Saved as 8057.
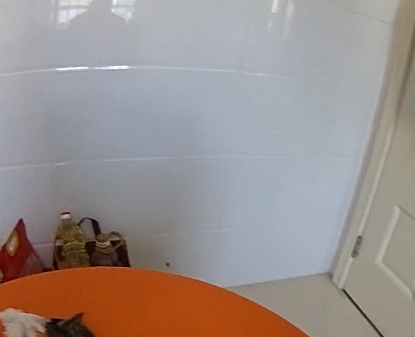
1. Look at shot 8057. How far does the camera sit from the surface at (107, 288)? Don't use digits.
Forty-six centimetres
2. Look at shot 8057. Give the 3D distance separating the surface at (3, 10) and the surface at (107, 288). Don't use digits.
Ninety-six centimetres
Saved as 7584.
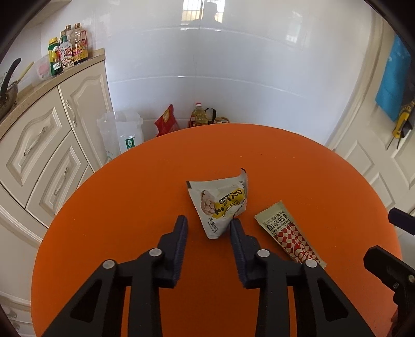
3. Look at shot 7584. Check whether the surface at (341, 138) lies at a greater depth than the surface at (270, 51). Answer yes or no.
Yes
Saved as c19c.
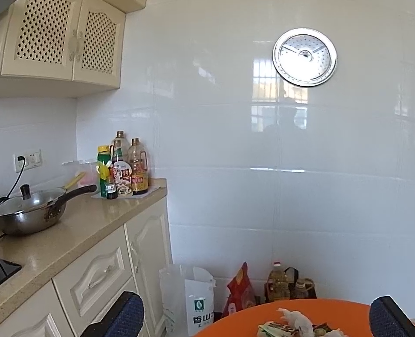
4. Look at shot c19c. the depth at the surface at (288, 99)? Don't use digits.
One hundred seventeen centimetres
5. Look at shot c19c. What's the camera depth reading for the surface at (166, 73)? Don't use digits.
One hundred twenty-eight centimetres
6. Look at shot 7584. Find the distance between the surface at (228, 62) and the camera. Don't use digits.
Sixty-one centimetres
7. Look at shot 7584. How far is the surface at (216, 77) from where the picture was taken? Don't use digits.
Sixty-seven centimetres
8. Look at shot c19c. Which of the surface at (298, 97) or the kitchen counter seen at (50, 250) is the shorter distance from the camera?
The kitchen counter seen at (50, 250)
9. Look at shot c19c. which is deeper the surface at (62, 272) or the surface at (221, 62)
The surface at (221, 62)
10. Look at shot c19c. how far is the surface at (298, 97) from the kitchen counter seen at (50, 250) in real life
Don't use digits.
One hundred fourteen centimetres
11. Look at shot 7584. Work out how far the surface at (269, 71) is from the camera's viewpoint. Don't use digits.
Sixty-five centimetres
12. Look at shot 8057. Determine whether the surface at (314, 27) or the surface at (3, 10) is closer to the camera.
The surface at (3, 10)
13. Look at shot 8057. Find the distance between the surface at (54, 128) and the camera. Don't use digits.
One hundred sixteen centimetres
